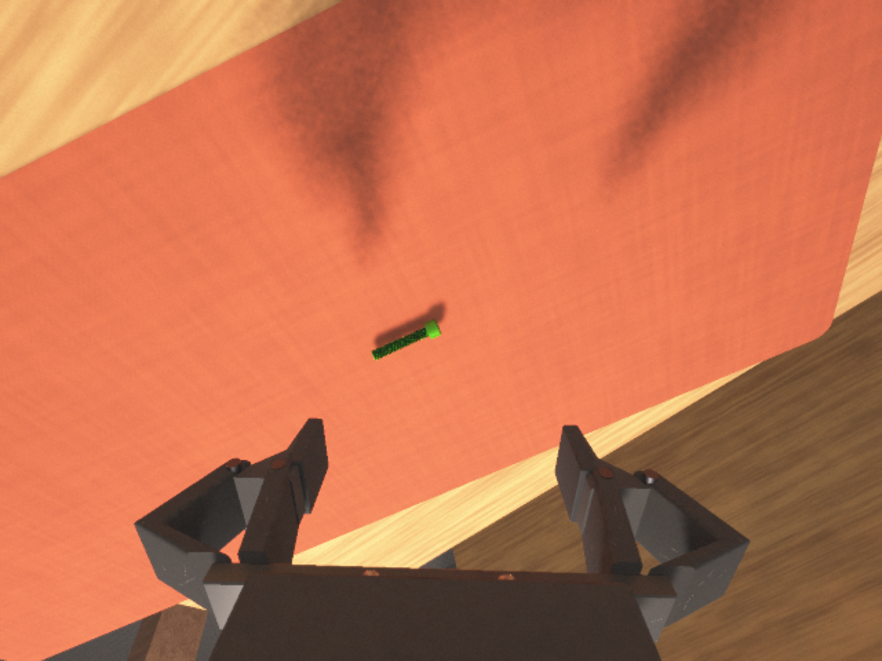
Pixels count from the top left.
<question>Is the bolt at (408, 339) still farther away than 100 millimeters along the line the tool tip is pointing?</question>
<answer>No</answer>
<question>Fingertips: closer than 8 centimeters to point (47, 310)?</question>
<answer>No</answer>
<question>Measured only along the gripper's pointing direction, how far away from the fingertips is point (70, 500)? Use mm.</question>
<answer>Around 35 millimeters</answer>
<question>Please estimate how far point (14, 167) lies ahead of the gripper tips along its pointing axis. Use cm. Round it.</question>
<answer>Around 2 centimeters</answer>
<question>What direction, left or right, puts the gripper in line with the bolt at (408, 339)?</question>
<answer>Left</answer>
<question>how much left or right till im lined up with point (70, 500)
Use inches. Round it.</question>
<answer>Left 8 inches</answer>
